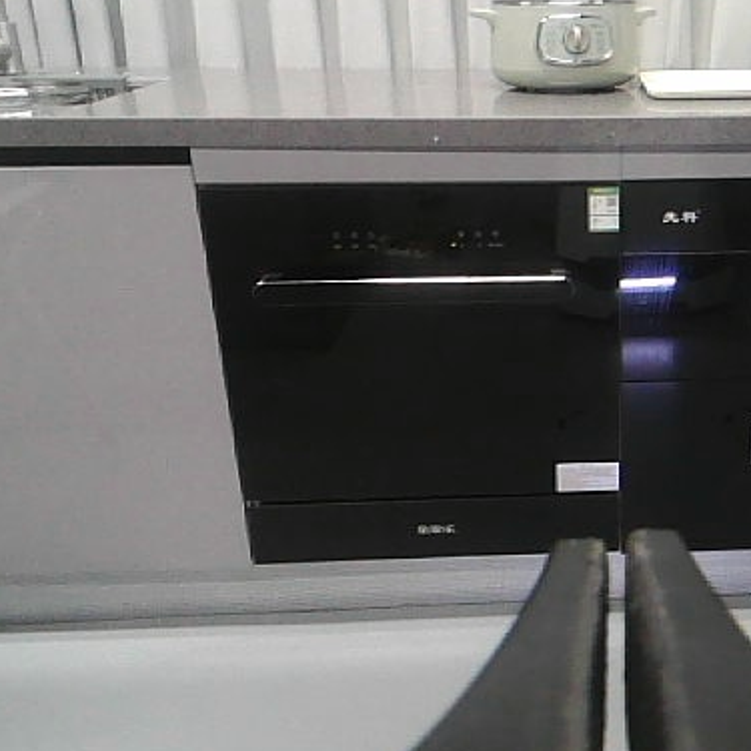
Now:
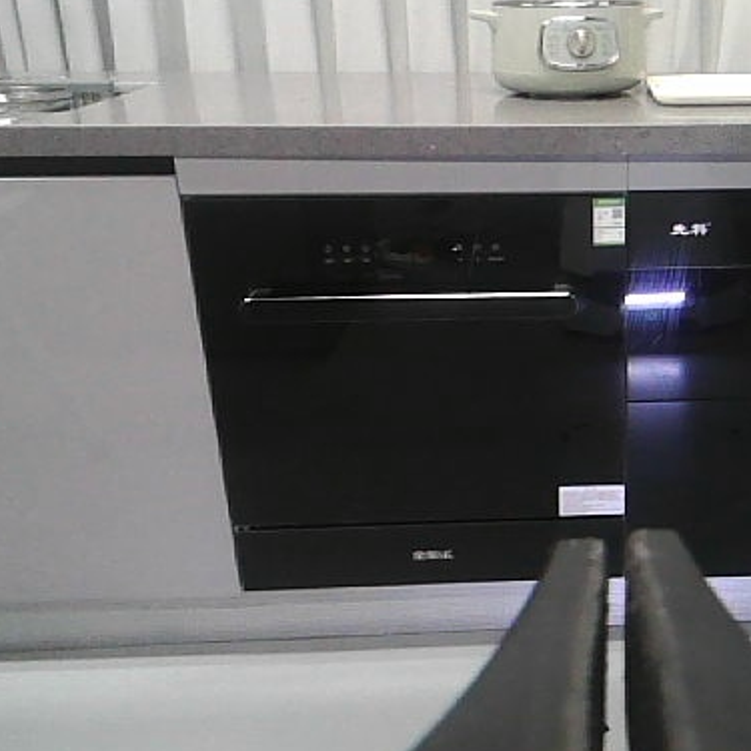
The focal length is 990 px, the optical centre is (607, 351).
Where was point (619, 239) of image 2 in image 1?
[614, 226]
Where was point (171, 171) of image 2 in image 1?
[186, 161]
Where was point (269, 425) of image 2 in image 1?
[279, 405]
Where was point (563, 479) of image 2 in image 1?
[561, 458]
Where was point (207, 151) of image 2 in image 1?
[221, 142]
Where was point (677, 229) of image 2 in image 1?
[669, 216]
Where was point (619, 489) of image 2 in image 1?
[614, 466]
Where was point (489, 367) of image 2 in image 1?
[490, 349]
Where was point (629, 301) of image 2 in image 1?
[623, 285]
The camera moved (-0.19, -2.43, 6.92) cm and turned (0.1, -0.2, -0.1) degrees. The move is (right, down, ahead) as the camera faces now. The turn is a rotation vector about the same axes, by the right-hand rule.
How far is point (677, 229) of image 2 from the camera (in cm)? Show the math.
In image 1: (669, 216)
Lens distortion: small
Without the rotation = (669, 216) rotated by (-0.1, 0.2, 0.1) degrees = (673, 218)
Shift in y = 218 − 229 = -11 px
Pixels from centre = 218 − 351 = -133 px
Depth = (focal length × move down − pixels from centre × move ahead) / shift = (990 × (-2.43) − (-133) × 6.92) / (-11) = (-2405.7 − (-920.36)) / (-11) = -1485.34 / (-11) = 135.0 cm
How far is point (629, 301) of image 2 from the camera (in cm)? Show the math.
In image 1: (623, 285)
Lens distortion: small
Without the rotation = (623, 285) rotated by (-0.1, 0.2, 0.1) degrees = (627, 287)
Shift in y = 287 − 301 = -14 px
Pixels from centre = 287 − 351 = -64 px
Depth = (focal length × move down − pixels from centre × move ahead) / shift = (990 × (-2.43) − (-64) × 6.92) / (-14) = (-2405.7 − (-442.88)) / (-14) = -1962.82 / (-14) = 140.2 cm
